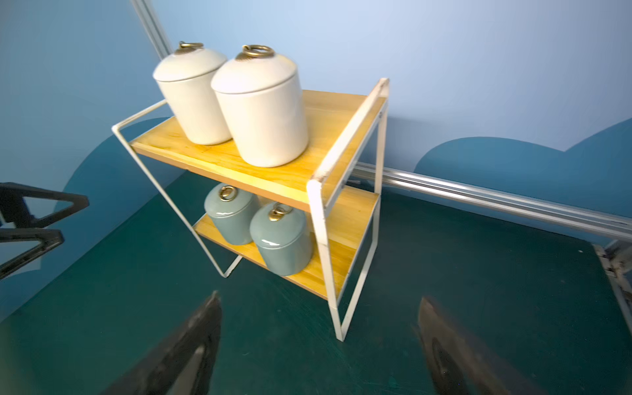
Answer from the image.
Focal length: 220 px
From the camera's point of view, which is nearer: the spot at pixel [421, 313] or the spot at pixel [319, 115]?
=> the spot at pixel [421, 313]
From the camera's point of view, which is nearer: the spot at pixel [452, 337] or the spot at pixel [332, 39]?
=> the spot at pixel [452, 337]
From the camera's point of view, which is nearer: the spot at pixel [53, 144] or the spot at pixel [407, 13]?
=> the spot at pixel [407, 13]
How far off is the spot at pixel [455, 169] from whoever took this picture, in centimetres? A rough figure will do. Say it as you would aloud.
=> fifty-one centimetres
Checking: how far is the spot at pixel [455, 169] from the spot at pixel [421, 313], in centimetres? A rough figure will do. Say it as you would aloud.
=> fifty-one centimetres
